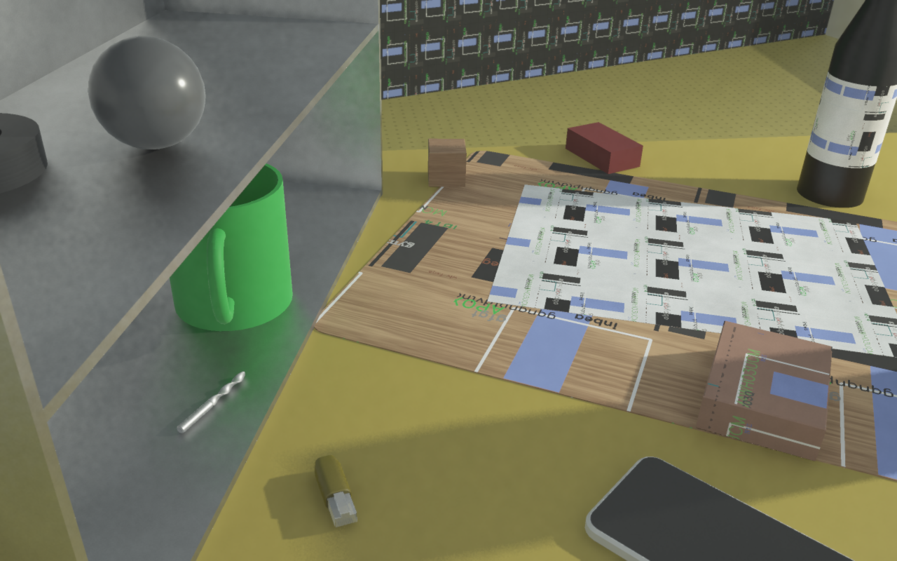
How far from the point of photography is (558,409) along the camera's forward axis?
51.5cm

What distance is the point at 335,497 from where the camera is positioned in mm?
433

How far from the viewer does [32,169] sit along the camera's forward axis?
414mm

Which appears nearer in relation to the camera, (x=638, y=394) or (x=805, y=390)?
(x=805, y=390)

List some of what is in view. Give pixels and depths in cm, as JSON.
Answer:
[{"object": "mug", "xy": [245, 263], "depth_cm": 54.6}, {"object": "block", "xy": [604, 147], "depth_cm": 81.6}]

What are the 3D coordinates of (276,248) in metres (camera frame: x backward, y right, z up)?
(-0.562, -0.116, 0.022)

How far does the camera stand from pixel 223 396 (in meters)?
0.509

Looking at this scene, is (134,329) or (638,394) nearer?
(638,394)

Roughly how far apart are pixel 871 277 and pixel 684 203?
173 millimetres

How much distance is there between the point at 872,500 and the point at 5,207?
1.545 feet

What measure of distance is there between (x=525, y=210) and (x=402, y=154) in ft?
0.555

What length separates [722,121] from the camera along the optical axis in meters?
3.107

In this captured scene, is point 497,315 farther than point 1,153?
Yes

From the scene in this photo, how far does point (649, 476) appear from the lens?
0.457 meters

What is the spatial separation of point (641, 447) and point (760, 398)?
7.5cm

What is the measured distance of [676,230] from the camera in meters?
0.720

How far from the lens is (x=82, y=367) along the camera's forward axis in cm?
29.0

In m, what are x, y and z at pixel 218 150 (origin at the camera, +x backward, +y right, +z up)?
(-0.453, -0.125, 0.071)
